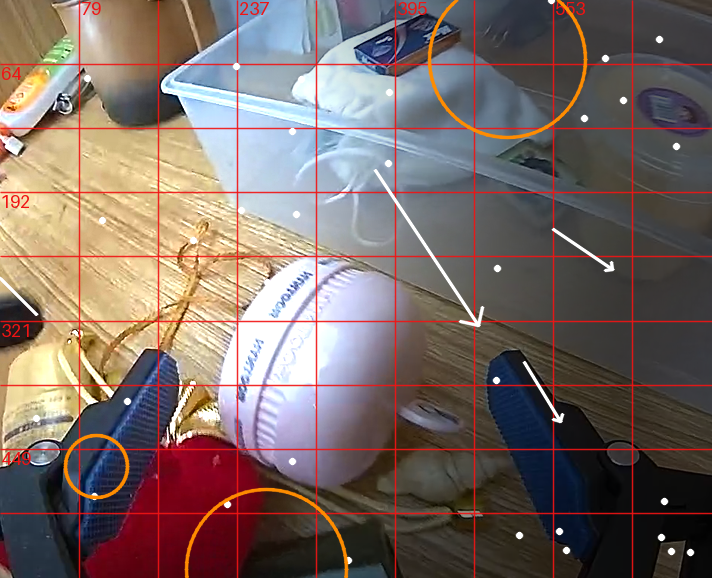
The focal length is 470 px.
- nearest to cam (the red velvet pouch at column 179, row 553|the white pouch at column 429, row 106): the red velvet pouch
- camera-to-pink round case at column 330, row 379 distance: 0.10 meters
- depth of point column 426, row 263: 0.16 meters
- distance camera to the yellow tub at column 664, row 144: 0.12 meters
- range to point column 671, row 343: 0.12 meters
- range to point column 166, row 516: 0.10 meters
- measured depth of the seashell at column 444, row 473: 0.13 meters
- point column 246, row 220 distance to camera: 0.22 meters
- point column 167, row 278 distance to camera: 0.20 meters
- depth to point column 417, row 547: 0.13 meters
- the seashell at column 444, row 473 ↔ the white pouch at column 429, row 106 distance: 0.14 meters
